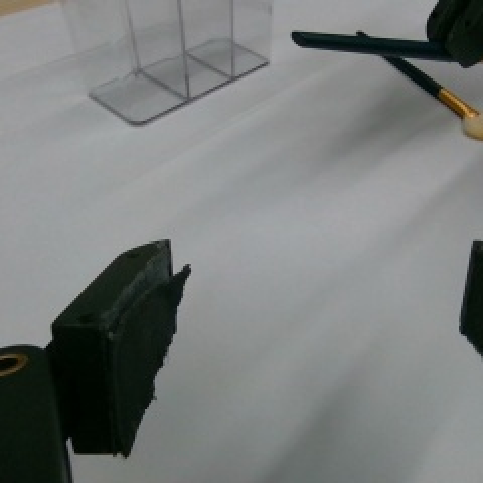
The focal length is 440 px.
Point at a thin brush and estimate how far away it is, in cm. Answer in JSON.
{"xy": [481, 123], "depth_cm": 28.8}
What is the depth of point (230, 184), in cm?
24.6
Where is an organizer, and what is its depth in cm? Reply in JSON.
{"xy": [164, 49], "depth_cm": 25.7}
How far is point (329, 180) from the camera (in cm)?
25.4
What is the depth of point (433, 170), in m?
0.27
